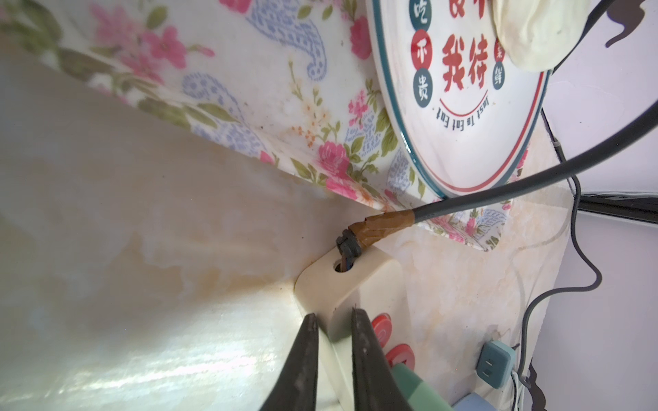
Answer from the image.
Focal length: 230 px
Operator: left or right to line up w/ the cream power strip near (359, 285)?
Robot: Right
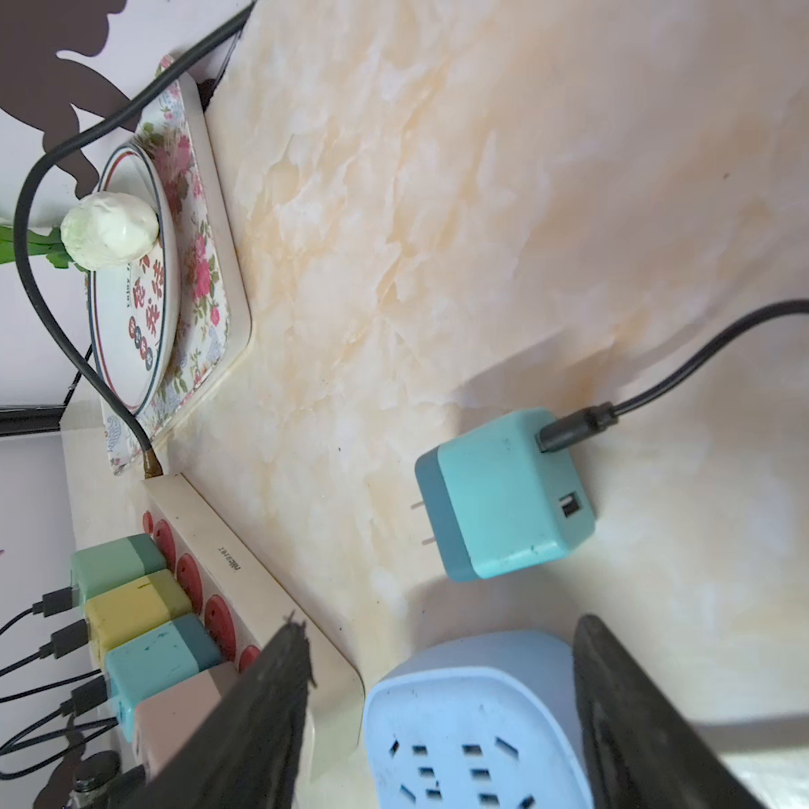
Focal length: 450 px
Operator: left or right to line up w/ the teal charger near (503, 492)?
Robot: Right
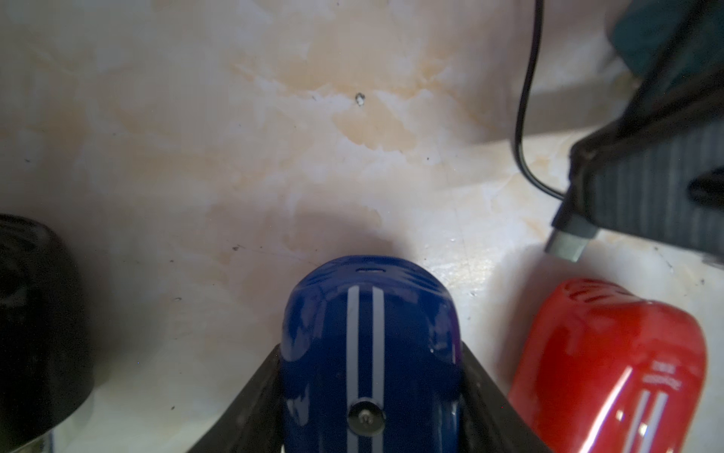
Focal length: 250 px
Operator: left or right to line up w/ the red plastic shaver near (611, 353)?
Robot: Right
